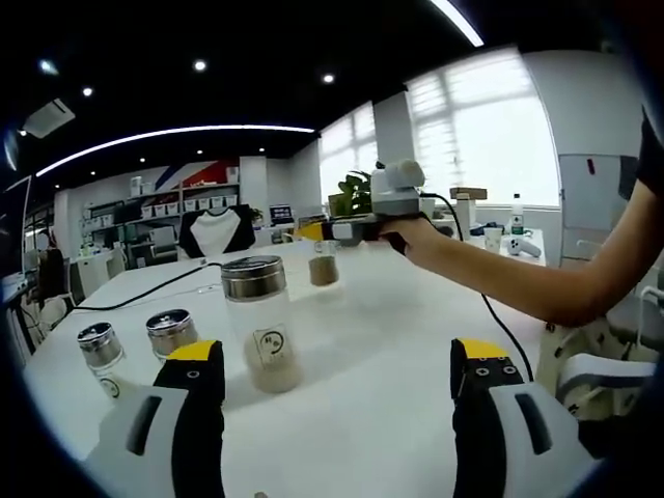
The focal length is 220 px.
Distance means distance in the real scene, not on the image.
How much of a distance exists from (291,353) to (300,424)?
6.6cm

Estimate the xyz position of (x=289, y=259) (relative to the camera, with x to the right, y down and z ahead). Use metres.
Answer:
(-0.178, 0.044, 0.777)

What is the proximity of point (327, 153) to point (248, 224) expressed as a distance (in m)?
3.40

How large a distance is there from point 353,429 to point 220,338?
22.3 centimetres

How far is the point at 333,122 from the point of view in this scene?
370.4 cm

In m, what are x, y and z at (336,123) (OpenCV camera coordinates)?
(-0.046, -2.334, 3.653)

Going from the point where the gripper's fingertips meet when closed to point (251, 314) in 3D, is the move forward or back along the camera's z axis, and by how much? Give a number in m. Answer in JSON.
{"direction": "forward", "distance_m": 0.028}

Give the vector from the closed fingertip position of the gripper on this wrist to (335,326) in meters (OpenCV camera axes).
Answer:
(-0.002, 0.060, 0.171)

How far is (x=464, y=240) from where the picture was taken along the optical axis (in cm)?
92.2

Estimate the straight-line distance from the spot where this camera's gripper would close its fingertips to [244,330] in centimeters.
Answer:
7.9

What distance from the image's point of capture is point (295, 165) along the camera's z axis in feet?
17.20

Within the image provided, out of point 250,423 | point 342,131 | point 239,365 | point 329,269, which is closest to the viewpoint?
point 250,423

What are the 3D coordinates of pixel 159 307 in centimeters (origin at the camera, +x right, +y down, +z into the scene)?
(-38.9, 12.9, 34.0)

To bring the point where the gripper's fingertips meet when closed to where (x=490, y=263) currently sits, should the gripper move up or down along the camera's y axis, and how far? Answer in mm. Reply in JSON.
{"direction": "up", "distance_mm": 33}

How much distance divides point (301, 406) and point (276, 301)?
97 mm

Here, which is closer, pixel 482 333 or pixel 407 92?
pixel 482 333

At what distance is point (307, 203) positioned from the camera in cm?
492.3

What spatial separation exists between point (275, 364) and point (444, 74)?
9.953 feet

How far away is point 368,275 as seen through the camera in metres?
0.53

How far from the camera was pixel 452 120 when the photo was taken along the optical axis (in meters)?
1.92

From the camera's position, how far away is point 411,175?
0.844ft

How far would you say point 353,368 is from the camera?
20.1 cm

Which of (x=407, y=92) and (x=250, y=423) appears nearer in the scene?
(x=250, y=423)

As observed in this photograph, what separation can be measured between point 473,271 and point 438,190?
7.859 feet

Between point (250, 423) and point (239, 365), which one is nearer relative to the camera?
point (250, 423)

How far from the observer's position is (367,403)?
0.15 metres

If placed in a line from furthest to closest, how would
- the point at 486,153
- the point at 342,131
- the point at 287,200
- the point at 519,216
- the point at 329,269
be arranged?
the point at 287,200 → the point at 342,131 → the point at 486,153 → the point at 519,216 → the point at 329,269
